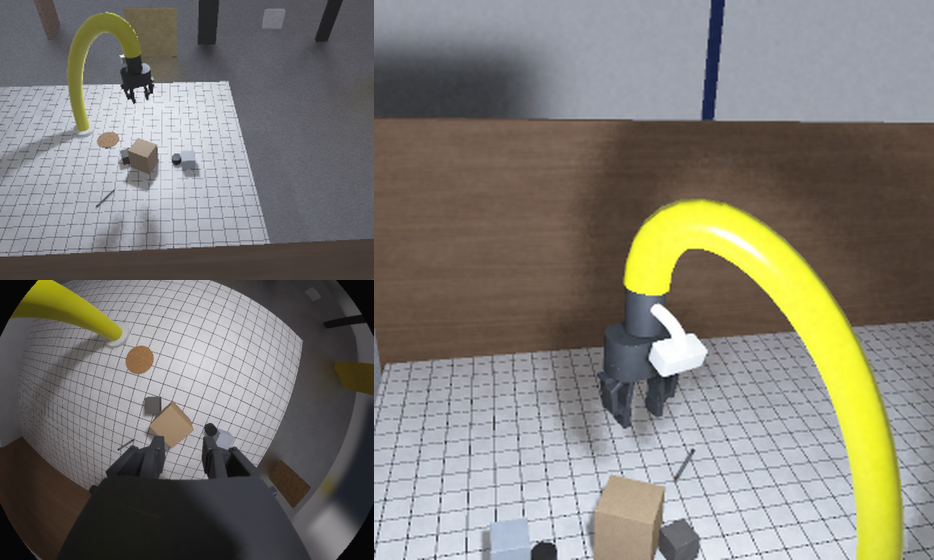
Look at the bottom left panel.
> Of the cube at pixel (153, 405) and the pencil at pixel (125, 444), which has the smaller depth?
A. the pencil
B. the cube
B
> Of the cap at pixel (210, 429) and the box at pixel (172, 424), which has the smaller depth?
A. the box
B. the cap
A
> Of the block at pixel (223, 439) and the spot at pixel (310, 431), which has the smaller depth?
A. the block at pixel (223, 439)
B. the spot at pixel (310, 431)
A
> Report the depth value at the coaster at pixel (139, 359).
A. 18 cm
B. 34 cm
B
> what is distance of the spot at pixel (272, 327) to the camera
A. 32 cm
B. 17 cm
A
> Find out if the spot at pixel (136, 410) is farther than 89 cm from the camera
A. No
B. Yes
A
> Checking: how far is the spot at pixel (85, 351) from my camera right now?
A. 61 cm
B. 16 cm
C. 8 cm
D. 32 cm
D
